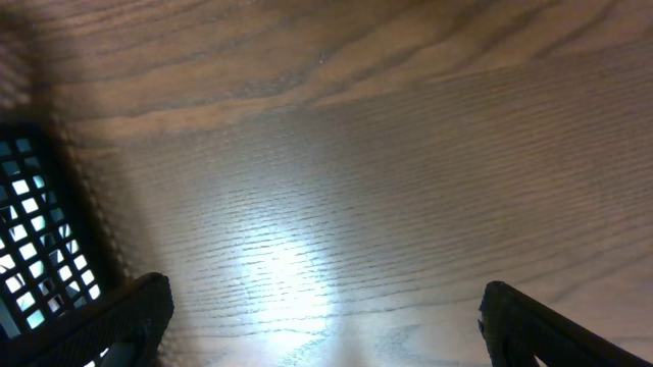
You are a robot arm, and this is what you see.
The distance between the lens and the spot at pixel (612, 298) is 247 millimetres.
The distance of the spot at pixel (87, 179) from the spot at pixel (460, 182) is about 269 millimetres.
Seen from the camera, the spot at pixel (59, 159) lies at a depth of 237 millimetres.
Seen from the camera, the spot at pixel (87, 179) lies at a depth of 241 millimetres.
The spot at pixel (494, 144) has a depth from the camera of 221 millimetres.
